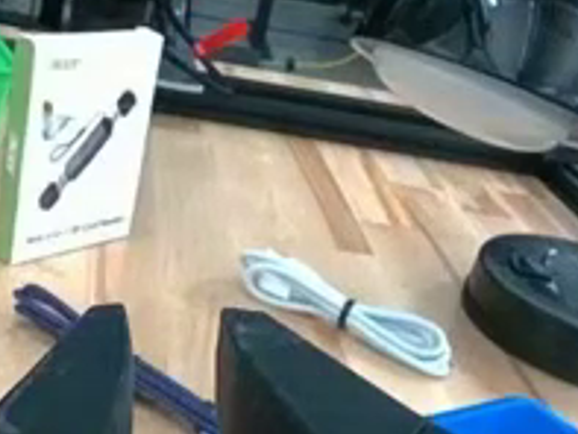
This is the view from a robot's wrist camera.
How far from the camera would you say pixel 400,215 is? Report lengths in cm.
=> 66.6cm
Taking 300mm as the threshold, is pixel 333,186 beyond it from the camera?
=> Yes
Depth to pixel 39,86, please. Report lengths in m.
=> 0.437m
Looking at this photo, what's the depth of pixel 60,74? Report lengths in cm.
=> 44.3cm
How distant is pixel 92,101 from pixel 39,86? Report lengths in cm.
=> 3.5cm
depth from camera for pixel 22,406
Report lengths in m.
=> 0.077m
